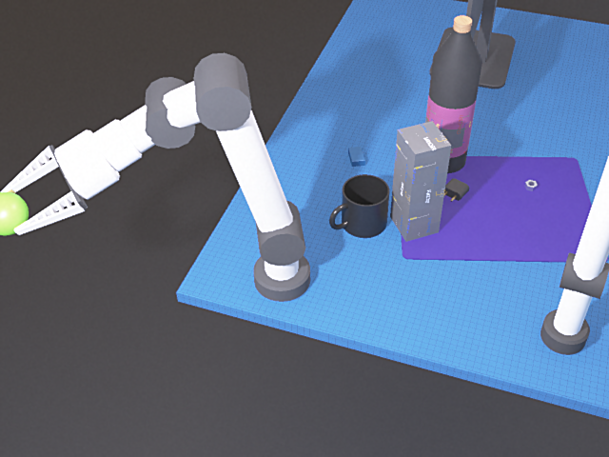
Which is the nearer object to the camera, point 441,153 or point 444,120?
point 441,153

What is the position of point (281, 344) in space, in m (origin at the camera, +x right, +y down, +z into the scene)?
(-0.066, 0.330, 2.297)

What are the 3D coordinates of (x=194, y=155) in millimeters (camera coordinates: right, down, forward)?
(-395, -262, 2895)

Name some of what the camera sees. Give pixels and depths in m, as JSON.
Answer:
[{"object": "block", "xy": [356, 156], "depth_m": 1.597}, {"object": "bottle", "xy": [455, 89], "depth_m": 1.436}]

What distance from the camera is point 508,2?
3625 mm

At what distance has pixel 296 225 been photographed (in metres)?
1.28

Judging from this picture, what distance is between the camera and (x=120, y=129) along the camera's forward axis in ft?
3.86

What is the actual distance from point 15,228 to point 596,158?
3.607 ft

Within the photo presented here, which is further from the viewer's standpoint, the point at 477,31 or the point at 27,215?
the point at 477,31

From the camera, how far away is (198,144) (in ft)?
9.65

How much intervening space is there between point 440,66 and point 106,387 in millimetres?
1318

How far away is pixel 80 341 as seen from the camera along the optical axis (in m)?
2.31

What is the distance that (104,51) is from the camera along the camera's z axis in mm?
3385

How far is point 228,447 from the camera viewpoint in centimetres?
206.6

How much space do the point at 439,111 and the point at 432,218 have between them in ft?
0.67

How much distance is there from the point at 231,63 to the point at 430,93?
515 millimetres

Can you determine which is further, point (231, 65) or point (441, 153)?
point (441, 153)

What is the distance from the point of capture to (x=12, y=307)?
240.8 cm
